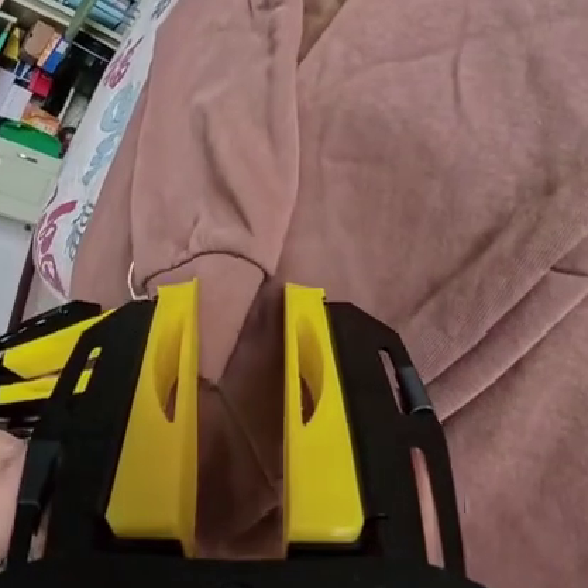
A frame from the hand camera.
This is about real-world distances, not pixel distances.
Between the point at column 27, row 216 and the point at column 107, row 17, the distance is 1.43 metres.
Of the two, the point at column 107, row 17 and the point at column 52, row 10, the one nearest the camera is the point at column 52, row 10.
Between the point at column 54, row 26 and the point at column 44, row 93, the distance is 0.48 metres.
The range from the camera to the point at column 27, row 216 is 2.07 metres.
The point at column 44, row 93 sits 2.15 metres from the camera.
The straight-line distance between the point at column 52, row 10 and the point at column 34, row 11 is 0.12 metres.
